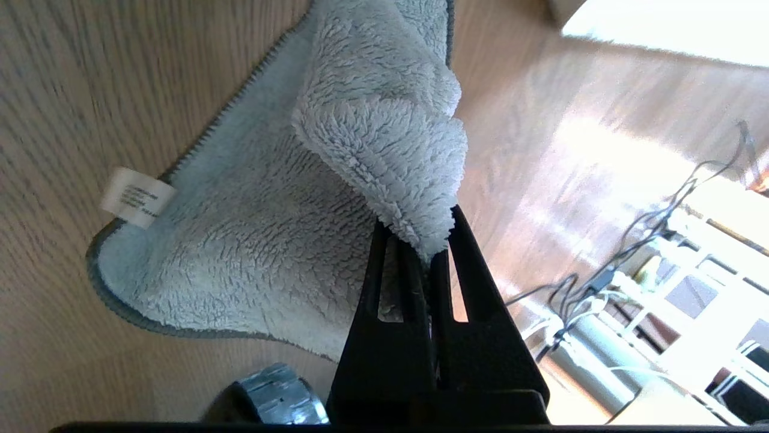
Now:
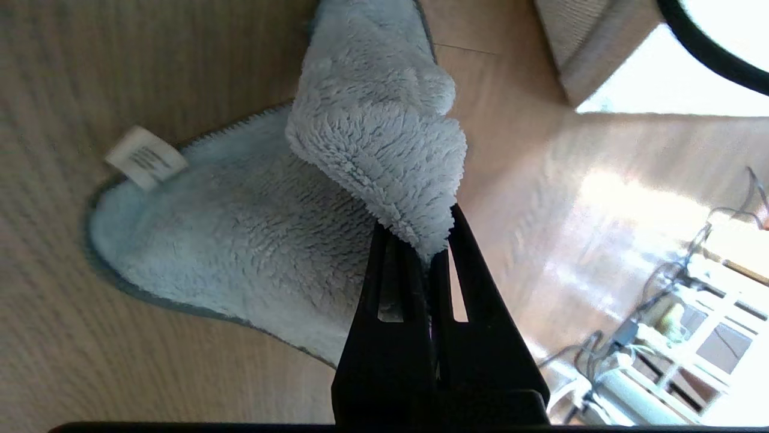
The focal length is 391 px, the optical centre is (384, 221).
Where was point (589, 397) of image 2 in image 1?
[560, 335]
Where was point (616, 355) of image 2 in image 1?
[591, 299]
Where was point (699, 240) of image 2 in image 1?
[683, 194]
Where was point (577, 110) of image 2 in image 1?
[561, 33]
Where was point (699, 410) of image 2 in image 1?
[661, 351]
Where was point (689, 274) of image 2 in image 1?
[669, 227]
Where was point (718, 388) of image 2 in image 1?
[680, 332]
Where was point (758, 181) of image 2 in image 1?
[749, 137]
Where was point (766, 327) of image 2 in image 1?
[734, 280]
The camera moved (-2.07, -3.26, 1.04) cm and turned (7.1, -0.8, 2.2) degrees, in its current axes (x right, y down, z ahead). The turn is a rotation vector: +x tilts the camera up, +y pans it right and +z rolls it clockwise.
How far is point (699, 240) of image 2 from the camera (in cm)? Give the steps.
In image 1: (683, 194)
Lens distortion: small
Without the rotation = (683, 194) rotated by (-7.1, 0.8, -2.2) degrees = (691, 231)
Parallax in y = 231 - 240 = -9 px, too small to triangulate
Depth by eye ≈ 120.2 cm
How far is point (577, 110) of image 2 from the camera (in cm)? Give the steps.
In image 1: (561, 33)
Lens distortion: small
Without the rotation = (561, 33) rotated by (-7.1, 0.8, -2.2) degrees = (552, 82)
Parallax in y = 82 - 110 = -28 px
Pixels from centre = 82 - 221 = -139 px
Depth = (focal length × move down - pixels from centre × move ahead) / parallax = (391 × (-3.26) - (-139) × 1.04) / (-28) = (-1274.66 - (-144.56)) / (-28) = -1130.1 / (-28) = 40.4 cm
